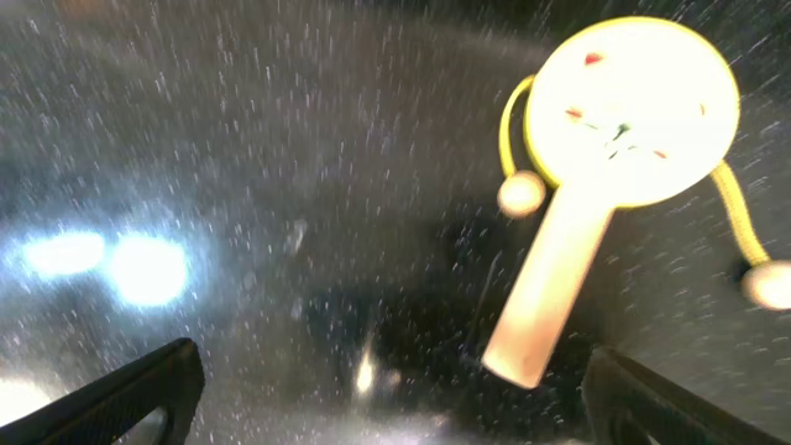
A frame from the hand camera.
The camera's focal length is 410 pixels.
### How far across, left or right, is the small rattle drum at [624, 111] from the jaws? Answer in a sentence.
The TCP must translate sideways to align with the small rattle drum at [624, 111], by 0.059 metres to the right.

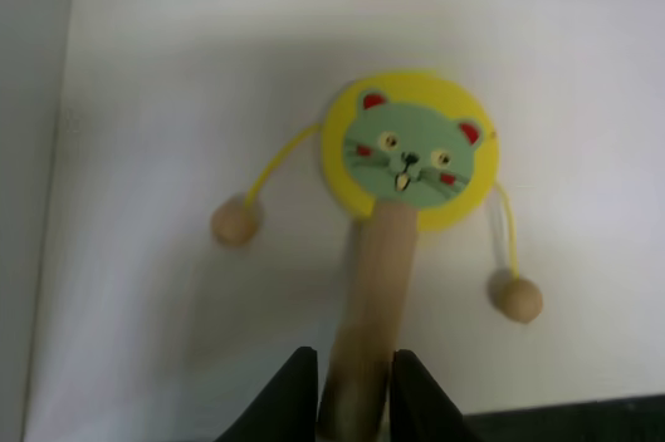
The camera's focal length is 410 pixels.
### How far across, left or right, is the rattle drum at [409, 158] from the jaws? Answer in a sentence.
The TCP must translate sideways to align with the rattle drum at [409, 158], by 0.014 metres to the right.

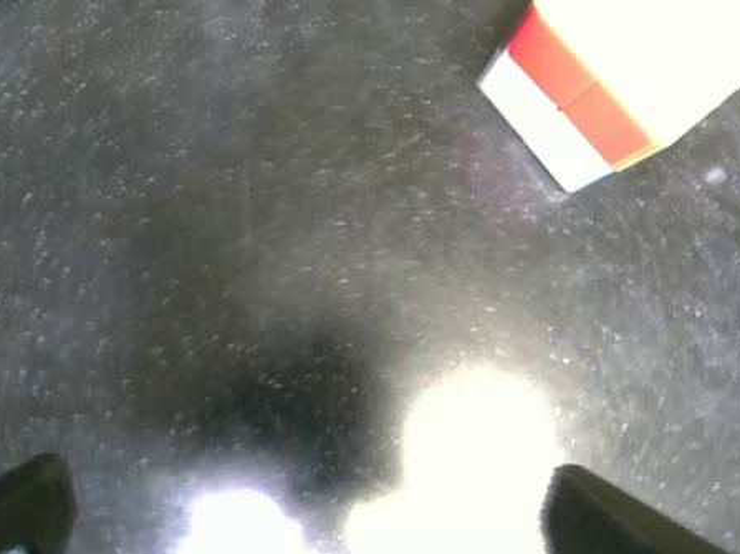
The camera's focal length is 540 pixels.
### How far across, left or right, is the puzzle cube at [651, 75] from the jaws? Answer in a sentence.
The TCP must translate sideways to align with the puzzle cube at [651, 75], by 0.088 metres to the right.

